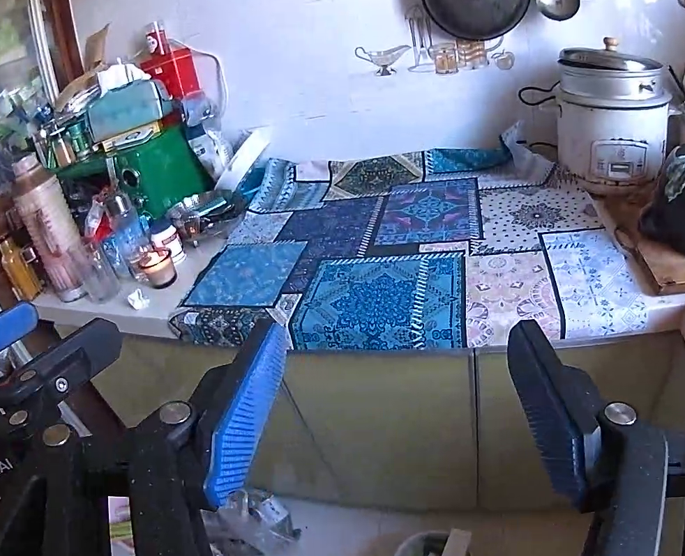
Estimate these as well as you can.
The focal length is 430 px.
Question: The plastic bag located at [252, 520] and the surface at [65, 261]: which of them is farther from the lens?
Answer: plastic bag located at [252, 520]

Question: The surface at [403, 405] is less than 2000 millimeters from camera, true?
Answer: Yes

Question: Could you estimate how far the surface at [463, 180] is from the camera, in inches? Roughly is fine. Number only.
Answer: 36

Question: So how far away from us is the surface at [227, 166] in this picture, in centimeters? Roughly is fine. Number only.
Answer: 94

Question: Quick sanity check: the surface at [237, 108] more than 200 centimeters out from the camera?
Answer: No

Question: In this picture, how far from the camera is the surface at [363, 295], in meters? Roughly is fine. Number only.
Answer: 0.65

